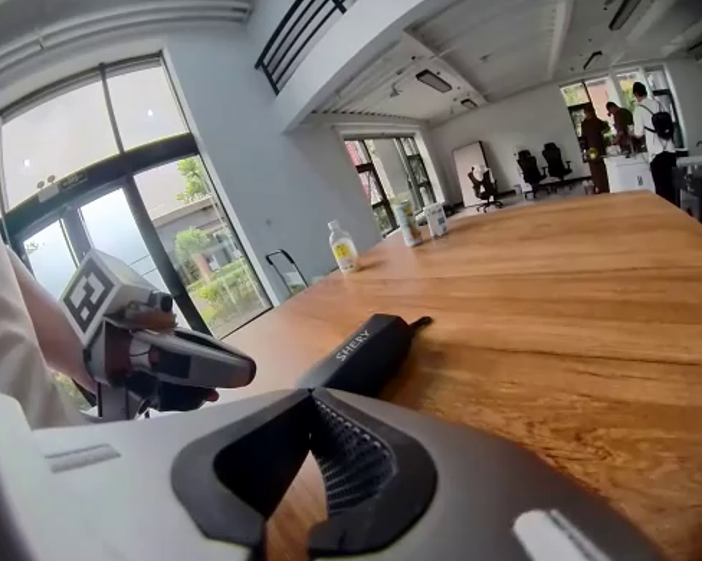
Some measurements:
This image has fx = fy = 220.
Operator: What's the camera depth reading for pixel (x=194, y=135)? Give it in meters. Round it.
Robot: Approximately 2.0 metres
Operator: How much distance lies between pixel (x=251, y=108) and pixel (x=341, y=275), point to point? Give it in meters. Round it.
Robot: Approximately 3.0 metres
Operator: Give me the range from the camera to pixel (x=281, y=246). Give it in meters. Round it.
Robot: Approximately 2.6 metres
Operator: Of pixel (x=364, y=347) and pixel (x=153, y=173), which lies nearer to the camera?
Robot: Pixel (x=364, y=347)
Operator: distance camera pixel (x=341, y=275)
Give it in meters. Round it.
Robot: Approximately 0.7 metres
